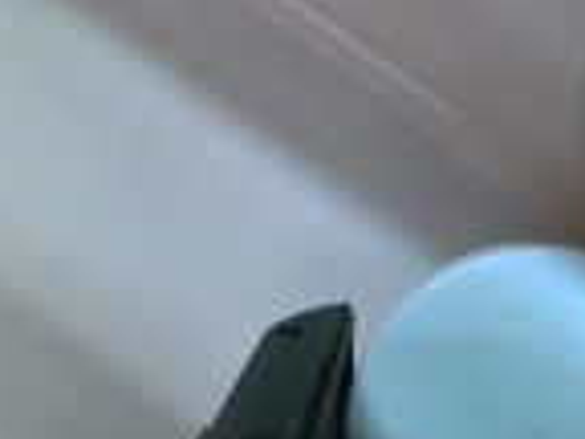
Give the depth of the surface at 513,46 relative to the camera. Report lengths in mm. about 141 mm
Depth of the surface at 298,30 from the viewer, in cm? about 14.7 cm
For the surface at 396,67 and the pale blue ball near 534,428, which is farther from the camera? the surface at 396,67
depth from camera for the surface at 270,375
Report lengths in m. about 0.089 m
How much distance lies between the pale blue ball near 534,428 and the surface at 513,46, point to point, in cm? about 7.9 cm
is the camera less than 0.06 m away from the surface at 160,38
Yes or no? no
